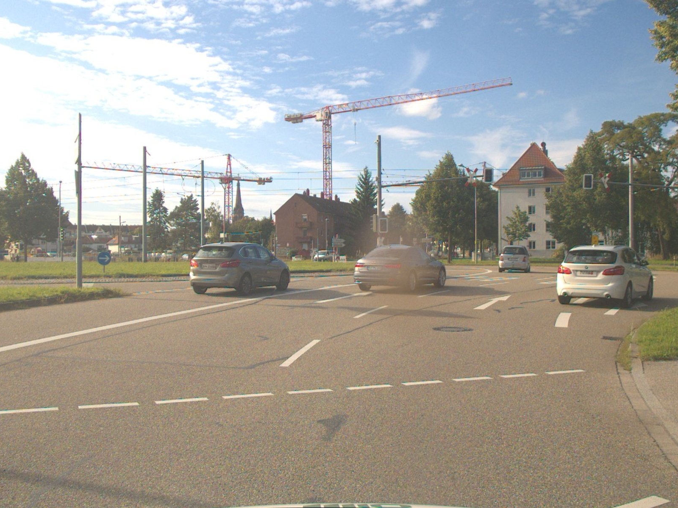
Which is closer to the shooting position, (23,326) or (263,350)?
(263,350)

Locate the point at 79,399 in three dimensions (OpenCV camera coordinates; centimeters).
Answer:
(-253, 136, 662)

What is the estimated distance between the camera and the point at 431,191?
77.4 meters

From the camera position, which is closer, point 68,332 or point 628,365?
point 628,365

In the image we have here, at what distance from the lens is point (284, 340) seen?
36.4ft

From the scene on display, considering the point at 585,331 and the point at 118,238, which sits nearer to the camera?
the point at 585,331

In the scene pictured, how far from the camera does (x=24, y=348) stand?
9.84m

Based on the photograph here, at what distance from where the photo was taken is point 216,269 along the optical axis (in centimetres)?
1999

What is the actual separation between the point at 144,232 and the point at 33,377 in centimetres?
4511

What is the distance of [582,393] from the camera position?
7474 mm

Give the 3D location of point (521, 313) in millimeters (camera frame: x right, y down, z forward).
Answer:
(4175, 1308, 15825)

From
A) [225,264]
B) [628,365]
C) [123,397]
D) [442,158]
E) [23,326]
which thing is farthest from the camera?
[442,158]

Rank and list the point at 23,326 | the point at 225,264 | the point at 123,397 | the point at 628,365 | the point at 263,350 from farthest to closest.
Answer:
the point at 225,264 → the point at 23,326 → the point at 263,350 → the point at 628,365 → the point at 123,397

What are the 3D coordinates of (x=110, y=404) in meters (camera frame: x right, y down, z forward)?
(-2.19, 1.37, 6.51)

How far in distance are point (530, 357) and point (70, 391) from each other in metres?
6.13

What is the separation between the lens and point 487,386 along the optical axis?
25.4 feet

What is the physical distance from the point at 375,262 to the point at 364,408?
1522cm

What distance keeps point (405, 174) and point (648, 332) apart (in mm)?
37151

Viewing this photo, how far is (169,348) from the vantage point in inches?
400

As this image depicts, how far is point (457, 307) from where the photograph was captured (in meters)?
17.1

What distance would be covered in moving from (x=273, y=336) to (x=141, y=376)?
394 cm

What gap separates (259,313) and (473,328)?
5088 mm

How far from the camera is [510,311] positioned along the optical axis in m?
16.2
